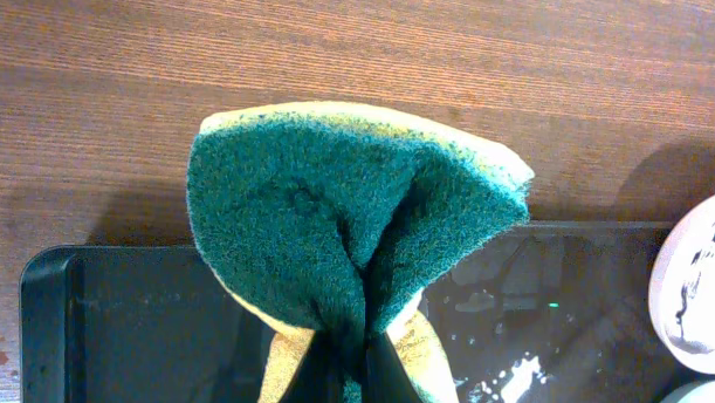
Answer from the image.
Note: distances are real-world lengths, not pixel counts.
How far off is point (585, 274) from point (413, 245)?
About 13 inches.
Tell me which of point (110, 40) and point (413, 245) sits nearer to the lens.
Point (413, 245).
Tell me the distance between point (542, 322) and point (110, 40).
About 17 inches.
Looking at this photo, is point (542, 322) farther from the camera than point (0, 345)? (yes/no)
Yes.
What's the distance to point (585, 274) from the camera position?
About 14 inches.
